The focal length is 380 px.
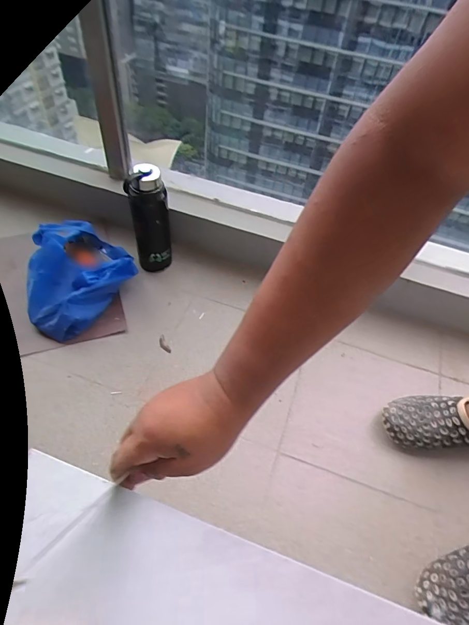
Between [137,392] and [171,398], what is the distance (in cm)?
49.1

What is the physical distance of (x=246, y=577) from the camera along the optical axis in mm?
294

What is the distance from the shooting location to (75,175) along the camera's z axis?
3.357 feet

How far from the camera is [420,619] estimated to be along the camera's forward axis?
0.934 ft

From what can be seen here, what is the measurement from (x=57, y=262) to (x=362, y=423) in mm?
751

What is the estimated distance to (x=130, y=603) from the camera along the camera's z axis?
0.278m

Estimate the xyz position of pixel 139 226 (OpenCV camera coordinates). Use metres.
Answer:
(-0.222, -0.202, 0.898)

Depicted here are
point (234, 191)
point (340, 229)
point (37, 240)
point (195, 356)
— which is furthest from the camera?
point (234, 191)

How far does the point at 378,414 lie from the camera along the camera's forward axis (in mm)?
803

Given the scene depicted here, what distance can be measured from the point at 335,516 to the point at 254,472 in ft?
0.520

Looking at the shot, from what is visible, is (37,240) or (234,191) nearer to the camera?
(37,240)

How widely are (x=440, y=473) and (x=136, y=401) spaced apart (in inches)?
24.24

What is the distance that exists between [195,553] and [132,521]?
0.183 ft

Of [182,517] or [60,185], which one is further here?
[60,185]

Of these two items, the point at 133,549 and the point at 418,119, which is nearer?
the point at 418,119

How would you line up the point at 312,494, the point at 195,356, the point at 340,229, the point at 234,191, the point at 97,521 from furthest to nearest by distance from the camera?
the point at 234,191, the point at 195,356, the point at 312,494, the point at 97,521, the point at 340,229

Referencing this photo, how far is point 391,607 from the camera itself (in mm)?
288

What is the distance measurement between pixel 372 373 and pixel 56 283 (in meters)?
0.748

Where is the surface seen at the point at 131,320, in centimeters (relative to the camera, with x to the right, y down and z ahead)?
(-24.2, 1.8, 90.4)

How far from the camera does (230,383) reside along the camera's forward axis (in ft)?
1.051

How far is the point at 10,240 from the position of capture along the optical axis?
1084 mm

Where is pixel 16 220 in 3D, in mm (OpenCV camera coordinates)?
(-613, -259, 1079)

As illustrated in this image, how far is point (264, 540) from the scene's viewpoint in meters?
0.643
